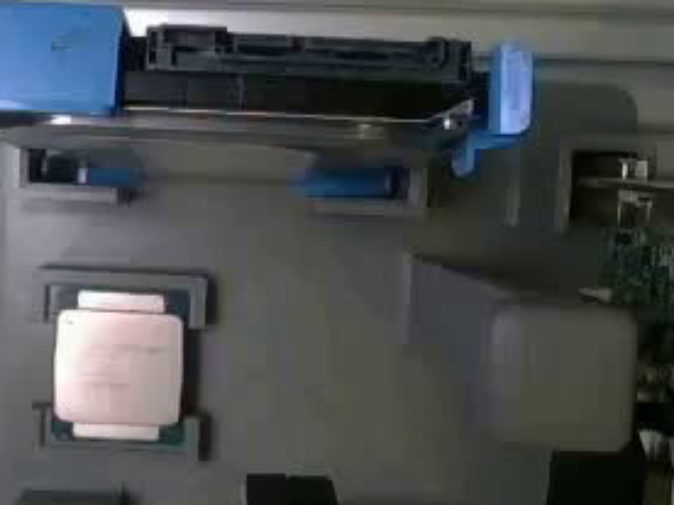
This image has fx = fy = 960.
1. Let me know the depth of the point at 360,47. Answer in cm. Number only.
18.0
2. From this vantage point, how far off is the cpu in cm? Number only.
31.0
